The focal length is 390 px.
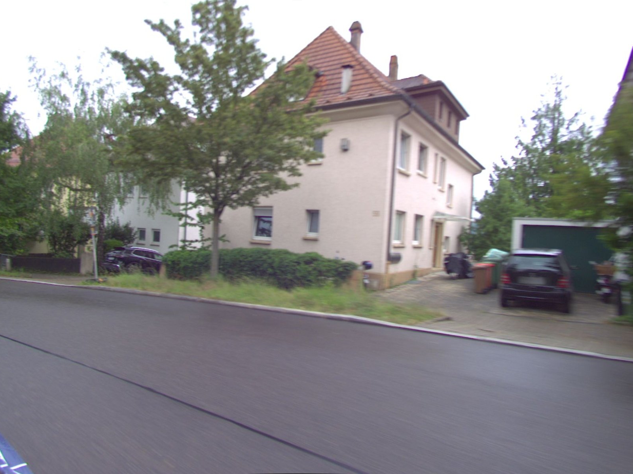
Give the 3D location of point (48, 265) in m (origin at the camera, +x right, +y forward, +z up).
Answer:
(-14.89, 21.36, -1.54)

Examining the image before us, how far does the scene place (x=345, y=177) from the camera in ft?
49.2

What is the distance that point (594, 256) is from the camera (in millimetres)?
13624

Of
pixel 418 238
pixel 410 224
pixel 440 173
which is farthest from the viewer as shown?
pixel 440 173

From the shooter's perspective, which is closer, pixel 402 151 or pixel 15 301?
pixel 15 301

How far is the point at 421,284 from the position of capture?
15.3m

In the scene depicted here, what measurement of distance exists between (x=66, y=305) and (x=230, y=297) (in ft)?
12.9

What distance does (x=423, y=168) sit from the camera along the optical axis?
17.7 metres

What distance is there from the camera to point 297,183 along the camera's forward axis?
44.0 feet

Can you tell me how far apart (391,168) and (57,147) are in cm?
1499

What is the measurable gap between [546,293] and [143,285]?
11428mm

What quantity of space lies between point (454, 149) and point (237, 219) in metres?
11.3

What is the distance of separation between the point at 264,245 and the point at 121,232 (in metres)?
12.1

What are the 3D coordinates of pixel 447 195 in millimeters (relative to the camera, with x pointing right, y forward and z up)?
(6692, 20563, 2068)

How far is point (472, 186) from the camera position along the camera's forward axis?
2525 cm

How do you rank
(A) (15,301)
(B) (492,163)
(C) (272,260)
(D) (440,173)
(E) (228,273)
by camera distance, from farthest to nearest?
(B) (492,163) → (D) (440,173) → (E) (228,273) → (C) (272,260) → (A) (15,301)

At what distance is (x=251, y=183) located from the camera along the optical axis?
11348 millimetres

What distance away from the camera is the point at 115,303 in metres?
9.76

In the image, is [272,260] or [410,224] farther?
[410,224]

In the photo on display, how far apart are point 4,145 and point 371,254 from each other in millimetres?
19641

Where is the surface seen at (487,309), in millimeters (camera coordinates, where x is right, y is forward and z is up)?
(4490, 10614, -1860)

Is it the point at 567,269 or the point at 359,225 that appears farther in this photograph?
the point at 359,225

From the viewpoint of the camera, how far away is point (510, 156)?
97.5 feet
